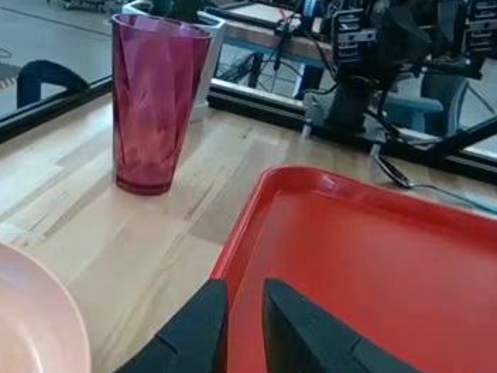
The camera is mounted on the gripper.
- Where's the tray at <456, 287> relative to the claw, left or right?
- Confirmed: right.
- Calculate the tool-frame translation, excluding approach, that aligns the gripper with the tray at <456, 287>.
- Move the gripper 21.8 centimetres right and 14.5 centimetres down.
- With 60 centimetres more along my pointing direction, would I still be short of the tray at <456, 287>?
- Nope.
